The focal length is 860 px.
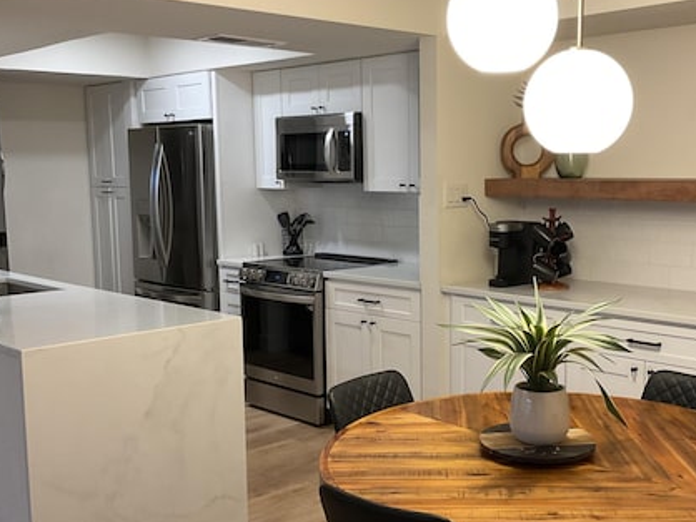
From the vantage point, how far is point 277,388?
508 centimetres

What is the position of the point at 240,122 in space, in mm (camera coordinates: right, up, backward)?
(-684, 892, -5608)

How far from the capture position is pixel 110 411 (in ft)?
10.1

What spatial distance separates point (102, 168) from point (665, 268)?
4346 mm

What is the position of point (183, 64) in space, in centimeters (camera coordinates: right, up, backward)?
(-106, 129, -574)

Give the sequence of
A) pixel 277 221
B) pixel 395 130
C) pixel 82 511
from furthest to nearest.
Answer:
pixel 277 221
pixel 395 130
pixel 82 511

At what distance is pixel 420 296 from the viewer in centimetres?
434

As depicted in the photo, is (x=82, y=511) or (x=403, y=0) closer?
(x=82, y=511)

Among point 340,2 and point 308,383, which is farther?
point 308,383

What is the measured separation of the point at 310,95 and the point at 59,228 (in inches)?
102

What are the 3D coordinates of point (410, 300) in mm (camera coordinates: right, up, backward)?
(321, -200, -4401)

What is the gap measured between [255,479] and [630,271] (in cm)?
206

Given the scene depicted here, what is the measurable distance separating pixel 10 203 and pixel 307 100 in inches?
104

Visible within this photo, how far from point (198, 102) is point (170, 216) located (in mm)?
766

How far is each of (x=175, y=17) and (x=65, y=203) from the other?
3548 millimetres

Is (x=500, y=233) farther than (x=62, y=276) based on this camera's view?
No

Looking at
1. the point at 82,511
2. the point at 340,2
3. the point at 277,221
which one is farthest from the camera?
the point at 277,221

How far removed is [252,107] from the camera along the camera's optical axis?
567 centimetres

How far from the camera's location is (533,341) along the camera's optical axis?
207cm

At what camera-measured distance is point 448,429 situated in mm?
2361

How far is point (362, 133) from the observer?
4.91m

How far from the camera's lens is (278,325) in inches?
198

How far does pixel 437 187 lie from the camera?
4.18 metres
